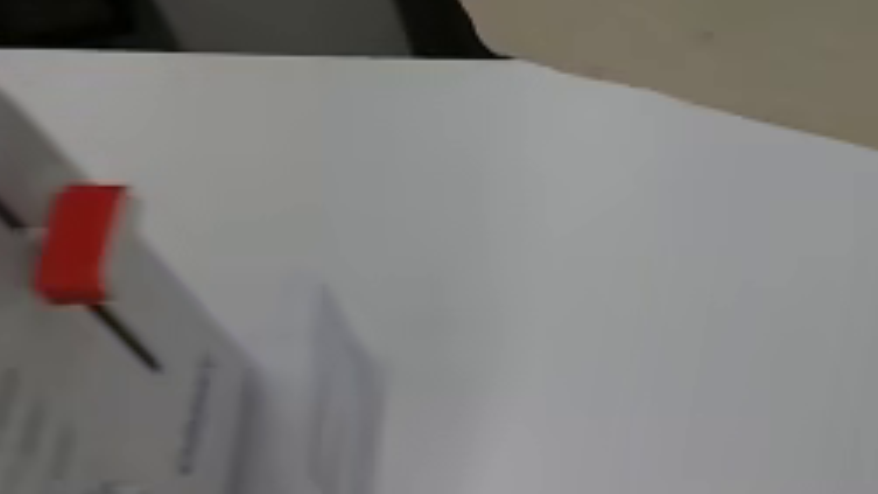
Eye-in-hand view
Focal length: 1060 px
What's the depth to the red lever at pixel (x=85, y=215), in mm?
About 306 mm.
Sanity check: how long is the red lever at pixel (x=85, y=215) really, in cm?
It measures roughly 3.5 cm.
